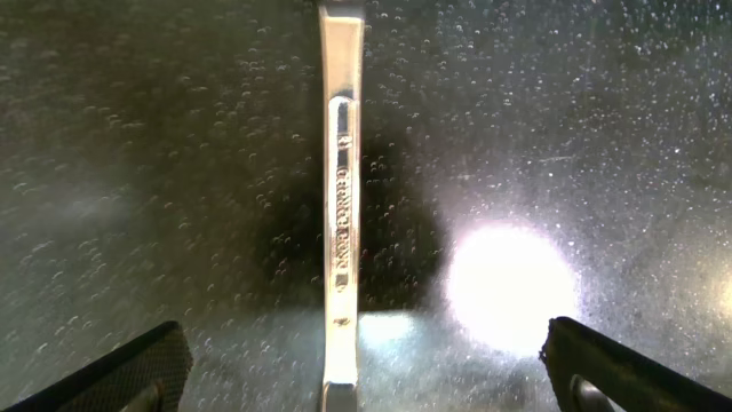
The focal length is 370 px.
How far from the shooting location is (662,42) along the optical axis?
13.7 centimetres

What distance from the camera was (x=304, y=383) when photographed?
0.14m

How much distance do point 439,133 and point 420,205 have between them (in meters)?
0.03

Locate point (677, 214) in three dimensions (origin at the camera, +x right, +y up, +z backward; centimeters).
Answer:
(12.4, -0.3, -14.3)

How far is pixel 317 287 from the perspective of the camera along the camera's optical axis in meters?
0.14

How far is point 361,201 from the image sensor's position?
141 millimetres

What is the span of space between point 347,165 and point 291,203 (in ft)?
0.08

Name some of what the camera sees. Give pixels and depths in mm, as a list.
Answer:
- wrench (341, 206): 138 mm

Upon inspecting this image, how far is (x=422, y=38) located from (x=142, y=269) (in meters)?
0.14

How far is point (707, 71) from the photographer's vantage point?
13.8 cm

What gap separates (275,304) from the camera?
14.2cm

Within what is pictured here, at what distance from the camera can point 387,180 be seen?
5.54 inches

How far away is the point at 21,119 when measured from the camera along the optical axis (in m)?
0.14

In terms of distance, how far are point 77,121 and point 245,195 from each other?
0.07 meters

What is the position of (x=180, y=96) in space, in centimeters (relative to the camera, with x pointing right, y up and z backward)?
(-6.5, 4.1, -13.6)
